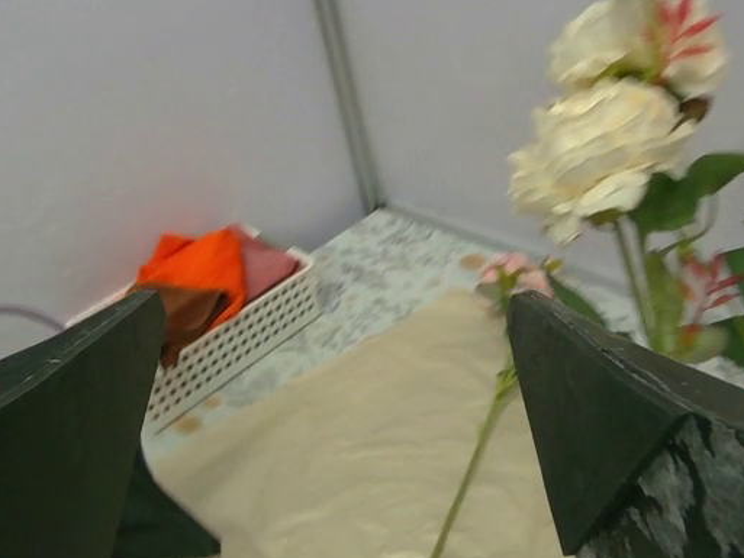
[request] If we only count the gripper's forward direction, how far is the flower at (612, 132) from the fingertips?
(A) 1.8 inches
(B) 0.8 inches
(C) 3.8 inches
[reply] C
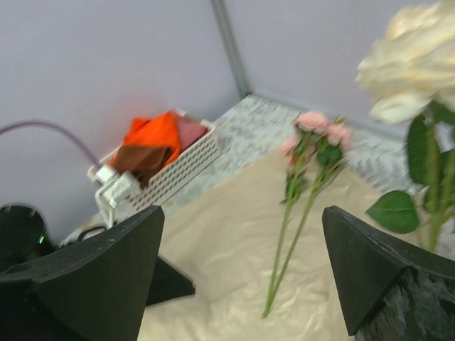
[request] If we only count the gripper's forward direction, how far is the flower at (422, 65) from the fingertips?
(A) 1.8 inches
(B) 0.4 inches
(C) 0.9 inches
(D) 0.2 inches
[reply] A
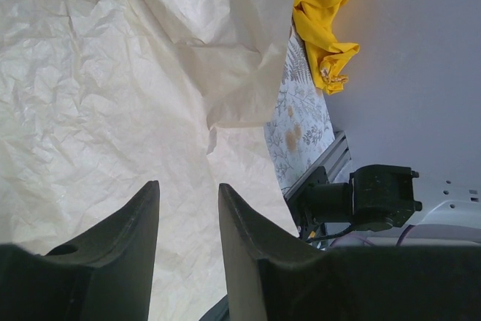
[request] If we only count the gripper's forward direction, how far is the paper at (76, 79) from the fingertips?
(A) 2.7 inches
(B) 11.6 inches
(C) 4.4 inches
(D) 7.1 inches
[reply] C
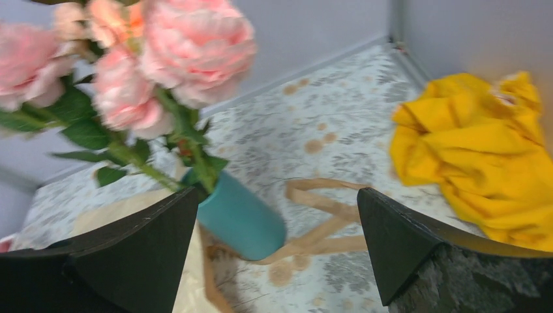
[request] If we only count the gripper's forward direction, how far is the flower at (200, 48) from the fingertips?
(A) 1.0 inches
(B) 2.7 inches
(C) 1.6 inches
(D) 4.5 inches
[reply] B
